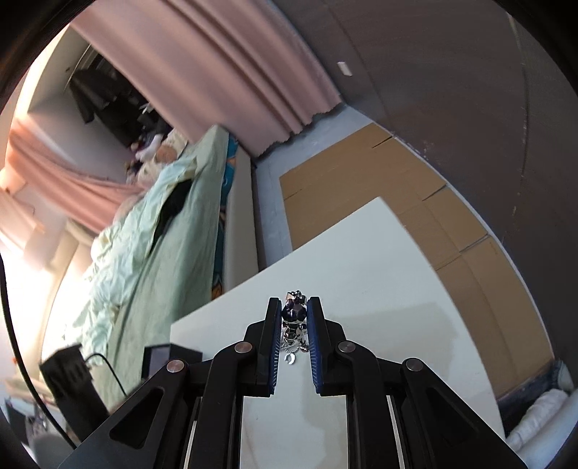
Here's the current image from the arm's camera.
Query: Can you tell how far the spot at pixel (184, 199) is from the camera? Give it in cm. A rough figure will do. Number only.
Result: 74
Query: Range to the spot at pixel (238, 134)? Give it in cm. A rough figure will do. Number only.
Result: 138
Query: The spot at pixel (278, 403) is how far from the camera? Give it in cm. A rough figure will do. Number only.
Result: 20
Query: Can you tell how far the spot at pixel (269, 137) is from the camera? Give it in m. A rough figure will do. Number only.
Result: 1.44
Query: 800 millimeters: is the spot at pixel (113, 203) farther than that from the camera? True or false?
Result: true
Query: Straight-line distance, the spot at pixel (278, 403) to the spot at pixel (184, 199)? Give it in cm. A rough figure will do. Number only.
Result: 75
